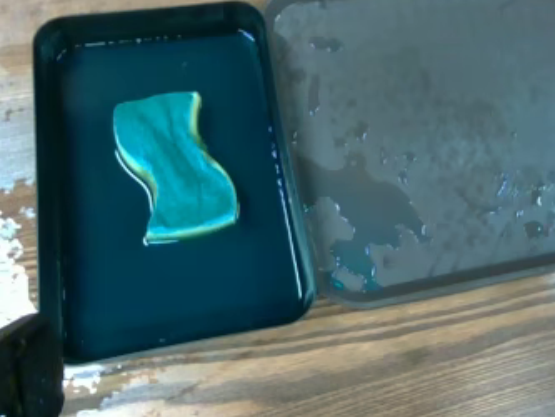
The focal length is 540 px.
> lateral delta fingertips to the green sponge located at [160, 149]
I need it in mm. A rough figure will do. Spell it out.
left one hundred thirty millimetres
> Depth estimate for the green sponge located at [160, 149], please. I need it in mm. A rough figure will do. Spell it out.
four hundred fifteen millimetres
